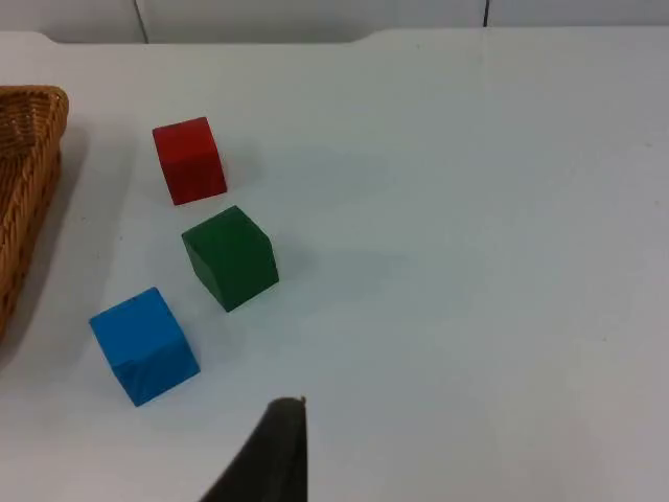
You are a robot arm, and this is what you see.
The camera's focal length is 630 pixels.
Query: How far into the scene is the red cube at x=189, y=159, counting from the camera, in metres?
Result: 0.536
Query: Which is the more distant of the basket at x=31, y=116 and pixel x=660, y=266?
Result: basket at x=31, y=116
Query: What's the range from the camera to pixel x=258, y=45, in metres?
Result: 0.731
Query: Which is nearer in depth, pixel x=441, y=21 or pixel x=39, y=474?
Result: pixel x=39, y=474
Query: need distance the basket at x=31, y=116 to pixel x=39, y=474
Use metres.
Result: 0.337
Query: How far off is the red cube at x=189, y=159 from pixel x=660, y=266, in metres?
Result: 0.383
